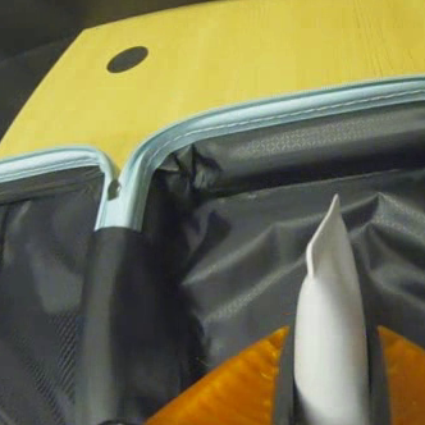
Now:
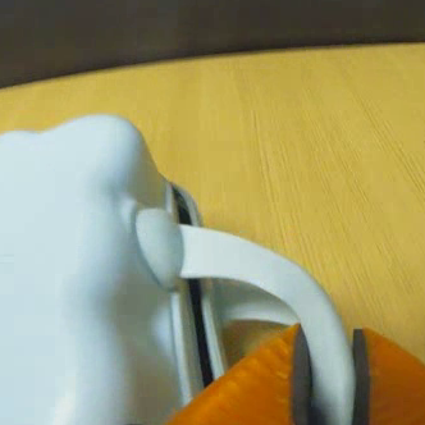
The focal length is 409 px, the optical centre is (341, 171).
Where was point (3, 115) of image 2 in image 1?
[186, 33]
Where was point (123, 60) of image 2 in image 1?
out of view
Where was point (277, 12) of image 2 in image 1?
out of view
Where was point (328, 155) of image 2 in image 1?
out of view
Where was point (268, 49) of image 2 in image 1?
out of view
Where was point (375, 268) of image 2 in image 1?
out of view
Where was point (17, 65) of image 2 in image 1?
out of view
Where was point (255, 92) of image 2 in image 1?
out of view
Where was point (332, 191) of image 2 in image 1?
out of view
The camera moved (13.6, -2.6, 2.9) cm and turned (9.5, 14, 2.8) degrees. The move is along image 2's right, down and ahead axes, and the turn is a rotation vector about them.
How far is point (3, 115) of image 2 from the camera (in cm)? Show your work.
Match in image 1: (186, 33)
Lens distortion: too large to triangulate
Depth ≈ 39.4 cm
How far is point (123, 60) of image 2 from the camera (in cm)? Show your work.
Match in image 1: out of view, so can't triangulate
Depth ≈ 48.9 cm
